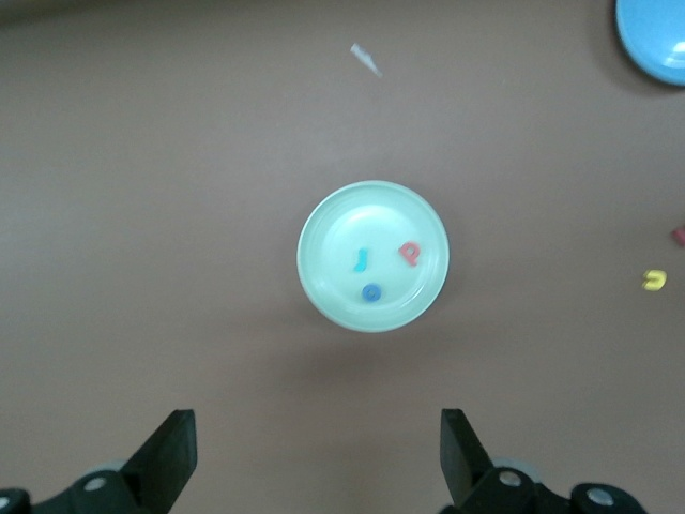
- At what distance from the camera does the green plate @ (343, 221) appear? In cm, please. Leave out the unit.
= 55.6
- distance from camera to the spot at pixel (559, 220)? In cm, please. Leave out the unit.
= 55.6
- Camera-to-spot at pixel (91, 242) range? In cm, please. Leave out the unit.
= 57.2
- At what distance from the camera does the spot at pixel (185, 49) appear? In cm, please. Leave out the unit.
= 54.1
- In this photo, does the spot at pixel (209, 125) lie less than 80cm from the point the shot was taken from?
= yes
